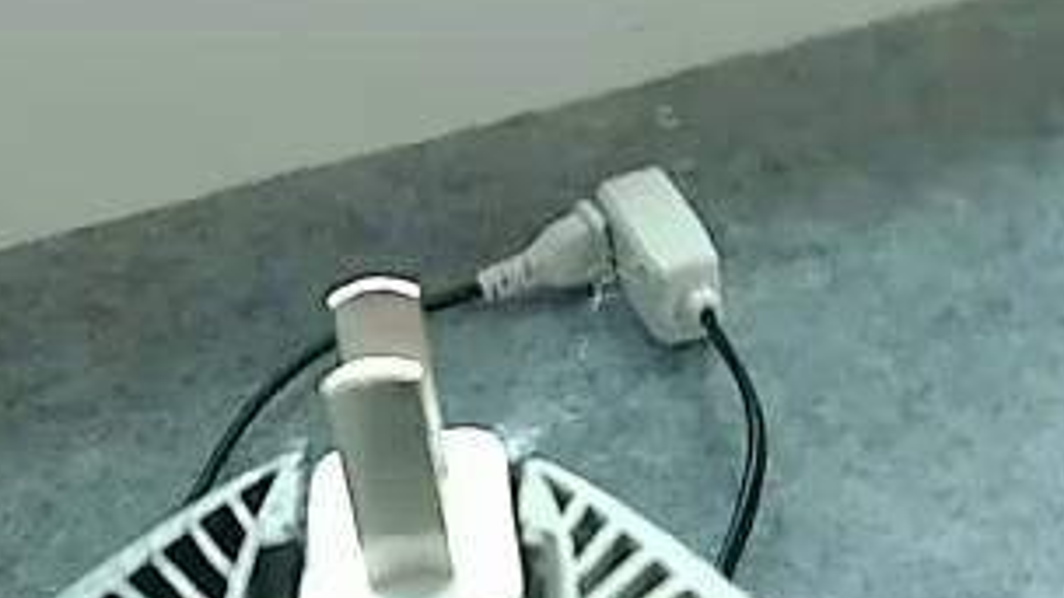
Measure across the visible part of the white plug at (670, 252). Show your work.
Physical size ≈ 2.7 cm
Edge pixels: (618, 270), (708, 240)
Size in the image = √((708 - 618)² + (270 - 240)²) = 95 px
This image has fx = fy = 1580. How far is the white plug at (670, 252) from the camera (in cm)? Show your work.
Distance from the camera = focal length · physical size / size in the image = 1580 · 2.7 / 95 = 44.9 cm
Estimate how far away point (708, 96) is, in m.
0.547
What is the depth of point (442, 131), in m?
0.537
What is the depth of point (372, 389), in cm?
11.1
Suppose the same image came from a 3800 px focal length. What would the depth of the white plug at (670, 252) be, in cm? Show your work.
Distance from the camera = focal length · physical size / size in the image = 3800 · 2.7 / 95 = 108.0 cm
